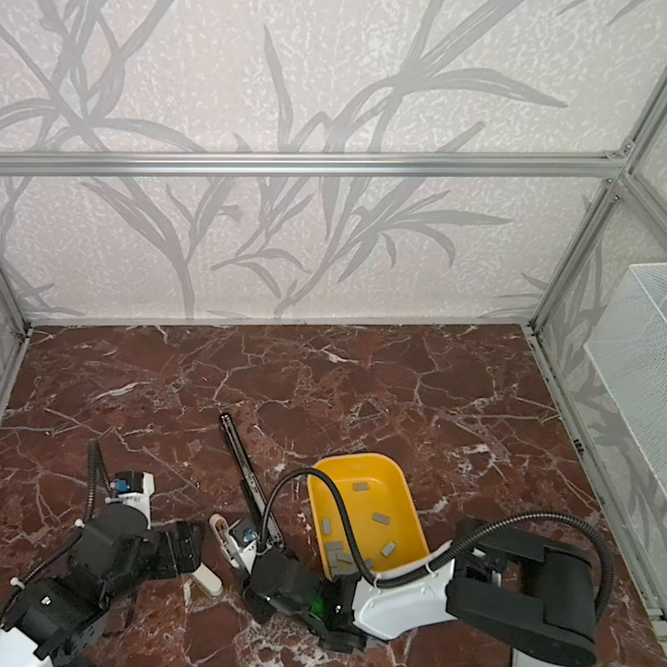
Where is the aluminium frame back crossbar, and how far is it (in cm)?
(238, 163), 98.2 cm
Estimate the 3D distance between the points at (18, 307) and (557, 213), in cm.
114.6
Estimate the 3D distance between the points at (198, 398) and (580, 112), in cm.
84.7
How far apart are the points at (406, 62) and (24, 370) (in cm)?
93.1
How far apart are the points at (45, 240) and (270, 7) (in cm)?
60.2
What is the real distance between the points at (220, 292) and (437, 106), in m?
0.561
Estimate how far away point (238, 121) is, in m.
0.931
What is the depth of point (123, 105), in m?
0.903
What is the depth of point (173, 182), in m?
1.017
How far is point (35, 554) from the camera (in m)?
0.903
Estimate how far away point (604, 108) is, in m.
0.914
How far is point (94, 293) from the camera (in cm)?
122.2
